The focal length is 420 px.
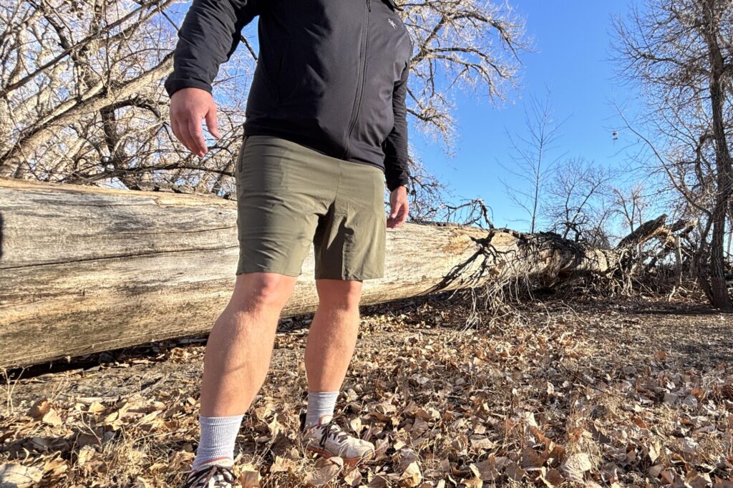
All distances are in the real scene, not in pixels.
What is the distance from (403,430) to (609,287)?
5784 millimetres

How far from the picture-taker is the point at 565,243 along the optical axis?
6.30 metres

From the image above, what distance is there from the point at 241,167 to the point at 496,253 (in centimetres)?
408

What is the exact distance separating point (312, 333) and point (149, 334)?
1712 mm

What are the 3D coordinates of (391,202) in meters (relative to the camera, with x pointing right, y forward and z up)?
(0.13, 2.21, 0.22)

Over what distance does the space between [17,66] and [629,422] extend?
255 inches

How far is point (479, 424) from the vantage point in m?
2.17

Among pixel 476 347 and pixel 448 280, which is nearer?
pixel 476 347

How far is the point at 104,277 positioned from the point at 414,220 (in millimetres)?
3334

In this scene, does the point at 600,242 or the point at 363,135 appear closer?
the point at 363,135

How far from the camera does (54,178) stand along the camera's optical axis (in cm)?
508

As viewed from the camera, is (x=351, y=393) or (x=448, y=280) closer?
(x=351, y=393)

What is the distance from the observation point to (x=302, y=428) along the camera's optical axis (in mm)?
1842

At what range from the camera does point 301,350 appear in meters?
3.64

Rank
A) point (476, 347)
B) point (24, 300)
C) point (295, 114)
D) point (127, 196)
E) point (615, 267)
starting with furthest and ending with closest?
point (615, 267) > point (476, 347) > point (127, 196) > point (24, 300) > point (295, 114)

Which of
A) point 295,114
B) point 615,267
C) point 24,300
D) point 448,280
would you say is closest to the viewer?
point 295,114

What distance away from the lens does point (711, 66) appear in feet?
18.4

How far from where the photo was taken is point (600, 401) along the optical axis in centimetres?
254

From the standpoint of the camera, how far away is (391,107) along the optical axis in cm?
187

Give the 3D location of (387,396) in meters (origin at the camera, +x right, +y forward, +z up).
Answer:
(0.12, 2.49, -0.90)

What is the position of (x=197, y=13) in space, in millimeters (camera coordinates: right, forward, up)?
(-560, 1399, 767)

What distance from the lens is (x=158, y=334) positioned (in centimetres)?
293

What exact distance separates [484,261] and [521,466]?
3382 mm
